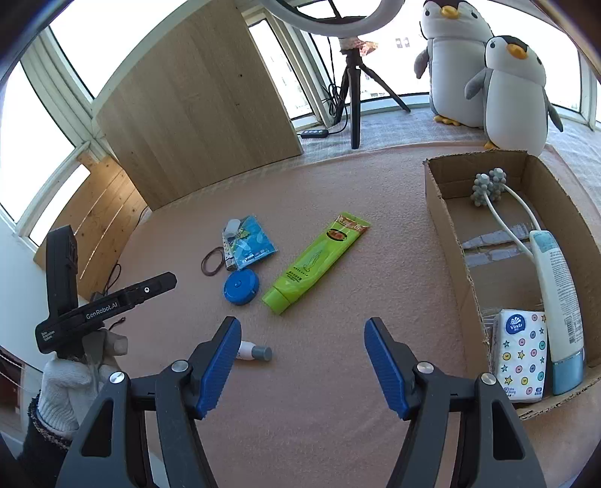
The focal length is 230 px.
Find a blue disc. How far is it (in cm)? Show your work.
Position in the image: (240, 287)
Opposite edges: (229, 302), (253, 271)
Apparent size = √((253 - 229)² + (302 - 271)²) = 39 px
Real size ≈ 5.1 cm
Distance from the camera = focal length × real size / apparent size = 230 × 5.1 / 39 = 30.1 cm
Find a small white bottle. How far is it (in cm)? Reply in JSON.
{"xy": [255, 351], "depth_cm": 22.5}
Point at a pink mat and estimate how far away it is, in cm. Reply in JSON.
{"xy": [338, 431], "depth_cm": 16.4}
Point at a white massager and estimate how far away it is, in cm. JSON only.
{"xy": [488, 185], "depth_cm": 18.2}
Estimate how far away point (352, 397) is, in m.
0.179
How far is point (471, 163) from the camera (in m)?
0.198
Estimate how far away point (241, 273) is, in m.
0.298
